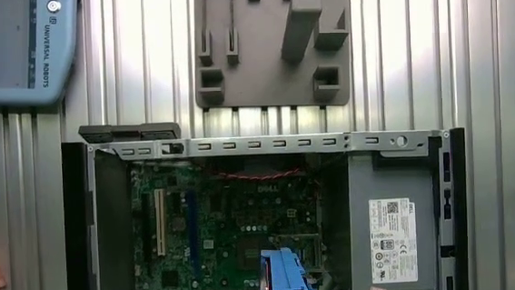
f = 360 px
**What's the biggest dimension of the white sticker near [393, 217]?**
0.077 m

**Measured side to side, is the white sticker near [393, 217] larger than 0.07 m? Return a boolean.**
false

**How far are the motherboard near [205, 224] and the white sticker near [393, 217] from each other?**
0.241 m

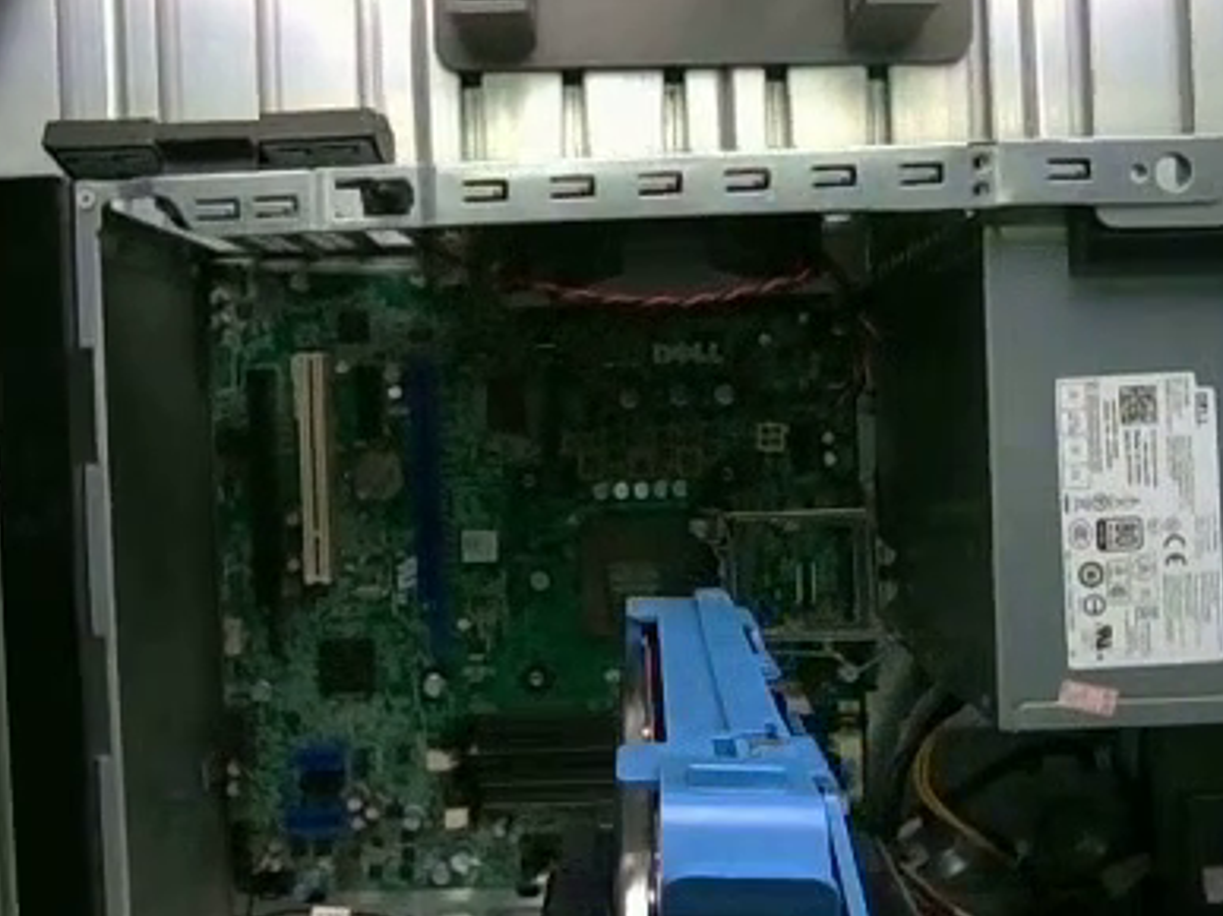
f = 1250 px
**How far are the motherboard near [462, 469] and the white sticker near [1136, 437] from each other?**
0.242 m

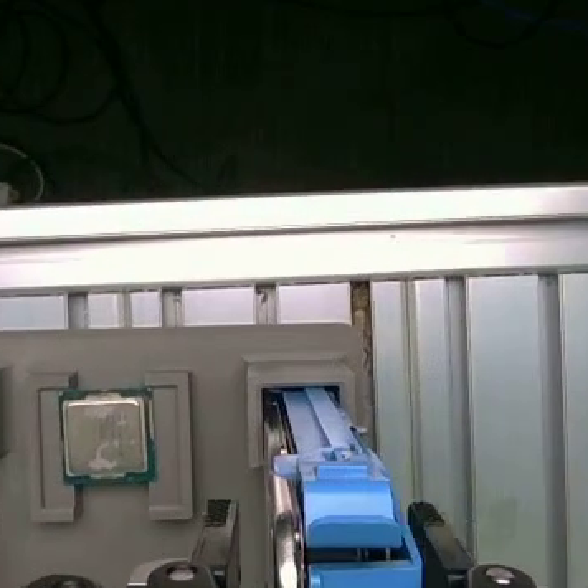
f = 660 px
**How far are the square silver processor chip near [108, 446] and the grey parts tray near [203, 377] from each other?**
0.046 m

